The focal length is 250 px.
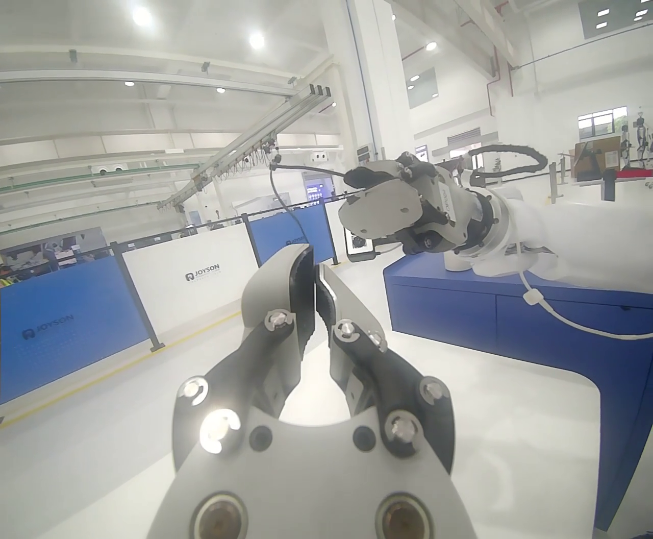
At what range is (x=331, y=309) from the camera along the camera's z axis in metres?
0.104

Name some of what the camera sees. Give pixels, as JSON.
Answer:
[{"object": "black zip tie", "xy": [276, 165]}]

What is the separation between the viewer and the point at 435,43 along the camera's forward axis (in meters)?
5.054

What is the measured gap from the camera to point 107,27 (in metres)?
2.744

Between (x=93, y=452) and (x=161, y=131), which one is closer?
(x=93, y=452)

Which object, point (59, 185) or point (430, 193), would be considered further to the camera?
point (59, 185)

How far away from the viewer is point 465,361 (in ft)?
1.772

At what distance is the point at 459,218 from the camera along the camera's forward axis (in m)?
0.216

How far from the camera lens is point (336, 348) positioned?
0.087 m

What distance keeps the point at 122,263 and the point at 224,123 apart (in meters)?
4.197

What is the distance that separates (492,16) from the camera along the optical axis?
4.883m

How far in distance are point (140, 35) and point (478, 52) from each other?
727.1 cm

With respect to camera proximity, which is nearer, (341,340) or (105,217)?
(341,340)

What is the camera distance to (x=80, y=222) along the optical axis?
168.99 inches

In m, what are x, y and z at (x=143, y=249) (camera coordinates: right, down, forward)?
(-1.817, -0.201, 2.496)

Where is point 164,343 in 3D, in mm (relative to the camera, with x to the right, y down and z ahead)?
(-1724, 833, 2687)

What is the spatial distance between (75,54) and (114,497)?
4785mm

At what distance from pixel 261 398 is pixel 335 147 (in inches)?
227.82
